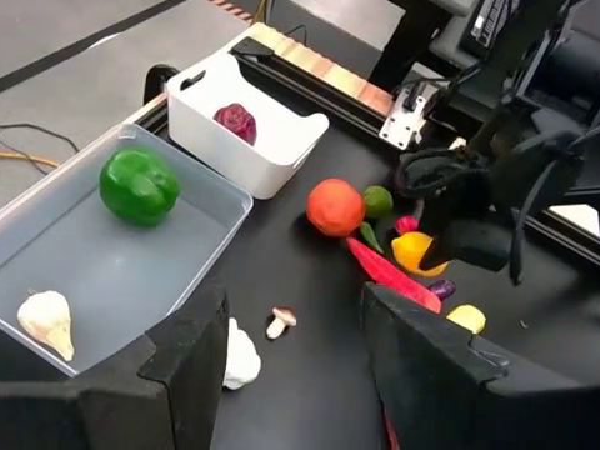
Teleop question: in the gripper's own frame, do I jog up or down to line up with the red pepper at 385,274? In the gripper frame, pointing straight at the red pepper at 385,274 requires the gripper to move down.
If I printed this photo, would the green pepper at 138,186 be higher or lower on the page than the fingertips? In the photo, the green pepper at 138,186 appears higher than the fingertips.
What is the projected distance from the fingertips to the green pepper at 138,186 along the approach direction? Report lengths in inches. Still 12.7 in.
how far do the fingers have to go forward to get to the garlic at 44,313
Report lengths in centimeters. That'd be 21.4 cm.
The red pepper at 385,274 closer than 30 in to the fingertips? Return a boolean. true
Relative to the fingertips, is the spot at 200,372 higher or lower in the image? The spot at 200,372 is lower in the image.
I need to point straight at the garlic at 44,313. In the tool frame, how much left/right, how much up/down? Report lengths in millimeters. In the tool frame, pointing the fingers straight at the garlic at 44,313 calls for a shift of 203 mm to the left and 137 mm down.
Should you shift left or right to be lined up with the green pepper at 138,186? From what I can see, left.
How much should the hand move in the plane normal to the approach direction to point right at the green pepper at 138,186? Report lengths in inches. Move the gripper 5.5 in to the left and 1.9 in down.
